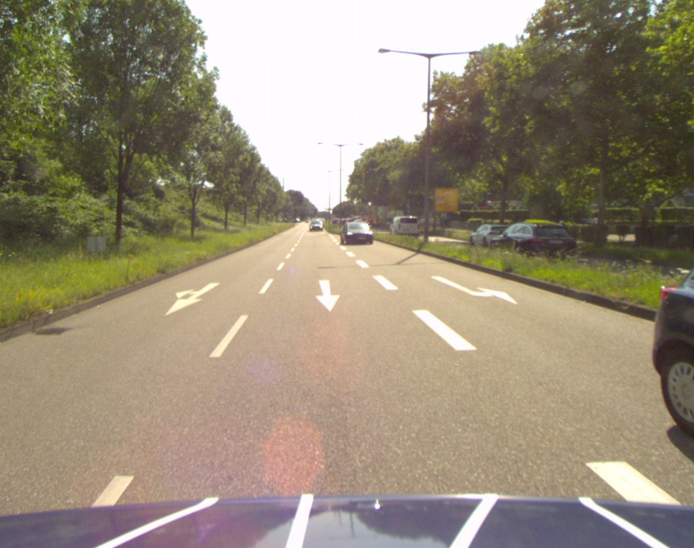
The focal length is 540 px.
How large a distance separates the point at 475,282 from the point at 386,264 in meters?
6.40

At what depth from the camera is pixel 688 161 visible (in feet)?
97.4

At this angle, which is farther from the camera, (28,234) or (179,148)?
(179,148)

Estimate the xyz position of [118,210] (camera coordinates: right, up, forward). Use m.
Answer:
(-12.32, 3.41, 27.92)

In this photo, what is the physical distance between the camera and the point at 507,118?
90.8 ft

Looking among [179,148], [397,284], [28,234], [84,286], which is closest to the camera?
[84,286]

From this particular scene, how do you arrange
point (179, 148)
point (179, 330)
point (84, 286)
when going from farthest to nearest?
point (179, 148)
point (84, 286)
point (179, 330)

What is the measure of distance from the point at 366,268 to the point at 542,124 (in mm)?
14424

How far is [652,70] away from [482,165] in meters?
20.3

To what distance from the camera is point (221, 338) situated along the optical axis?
8029mm

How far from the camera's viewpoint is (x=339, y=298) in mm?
11960

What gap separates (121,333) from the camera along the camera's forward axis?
841 centimetres

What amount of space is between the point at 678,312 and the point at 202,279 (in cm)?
1390

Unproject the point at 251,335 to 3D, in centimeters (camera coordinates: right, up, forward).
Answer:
(-149, -90, 824)

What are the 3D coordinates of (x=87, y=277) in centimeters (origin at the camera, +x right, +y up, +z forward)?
(-624, -8, 1257)

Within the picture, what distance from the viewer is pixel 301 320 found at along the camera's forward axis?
947 cm

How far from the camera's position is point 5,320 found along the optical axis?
7692 mm

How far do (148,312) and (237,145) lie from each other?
92.9 feet

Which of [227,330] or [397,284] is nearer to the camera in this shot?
[227,330]

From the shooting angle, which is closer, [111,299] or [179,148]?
[111,299]

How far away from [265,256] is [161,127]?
25.3 ft

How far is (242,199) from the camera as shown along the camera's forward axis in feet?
185

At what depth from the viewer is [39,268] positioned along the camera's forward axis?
13674mm
